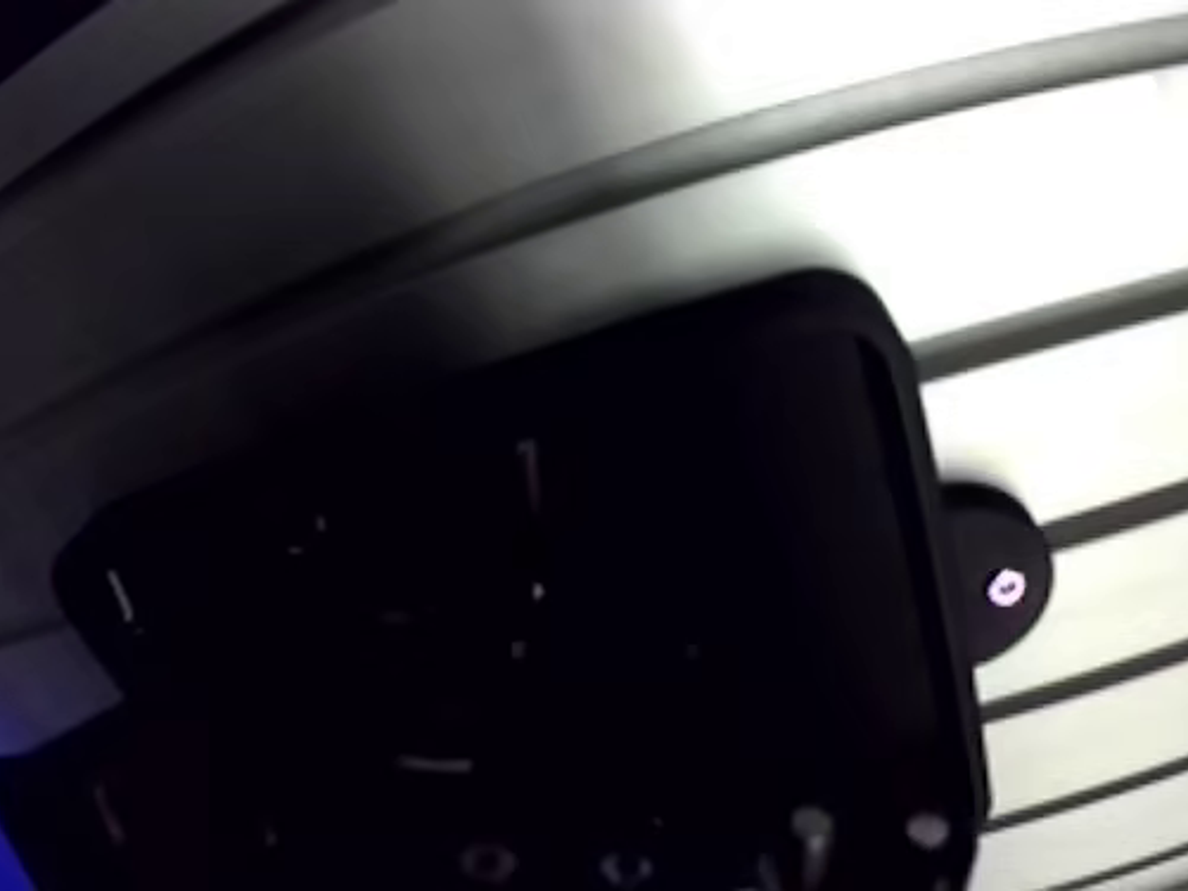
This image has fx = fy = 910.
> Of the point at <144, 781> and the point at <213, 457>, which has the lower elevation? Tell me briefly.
The point at <213, 457> is lower.
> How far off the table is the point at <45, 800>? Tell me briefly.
Its height is 101 mm.
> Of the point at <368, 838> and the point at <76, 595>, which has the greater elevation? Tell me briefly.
It's the point at <368, 838>.
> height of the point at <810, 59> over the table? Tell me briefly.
Its height is 0 mm.
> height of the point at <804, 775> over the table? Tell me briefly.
It's 82 mm up.
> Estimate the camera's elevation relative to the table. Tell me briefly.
The camera is at 158 mm.
